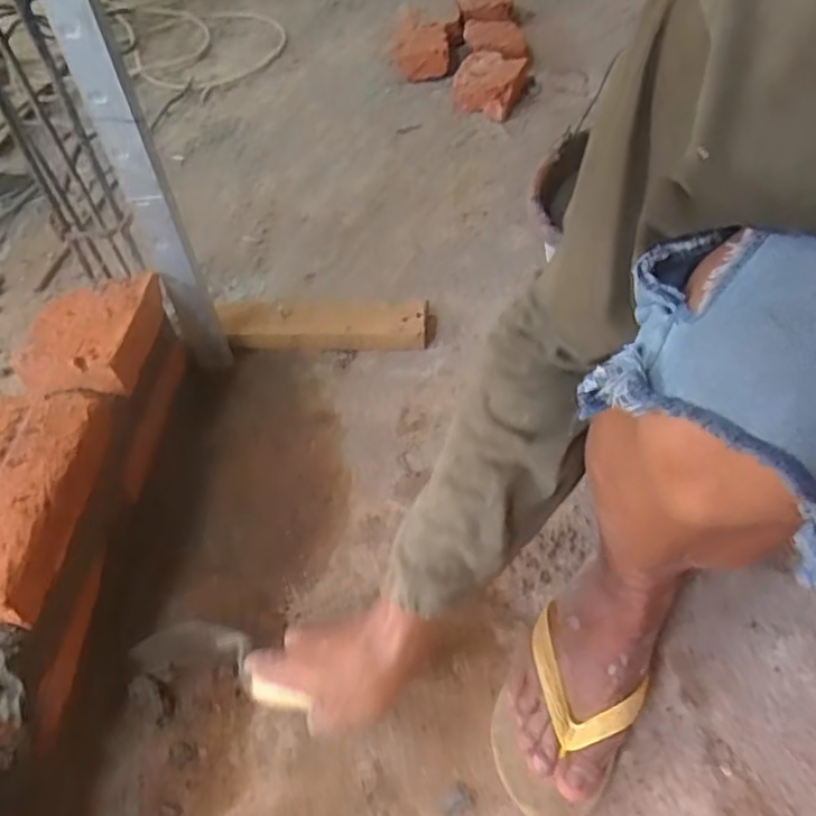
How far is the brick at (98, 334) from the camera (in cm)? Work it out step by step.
Edges: (28, 331), (160, 331)
Actual span ≈ 12.9 cm
Span in the image = 160 − 28 = 132 px
Focal length ≈ 690 px
Depth = focal length × actual span / span in the image = 690 × 12.9 / 132 = 67.4 cm
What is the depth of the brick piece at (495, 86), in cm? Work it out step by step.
Edges: (453, 83), (526, 83)
Actual span ≈ 12.4 cm
Span in the image = 526 − 453 = 73 px
Depth = focal length × actual span / span in the image = 690 × 12.4 / 73 = 117.2 cm
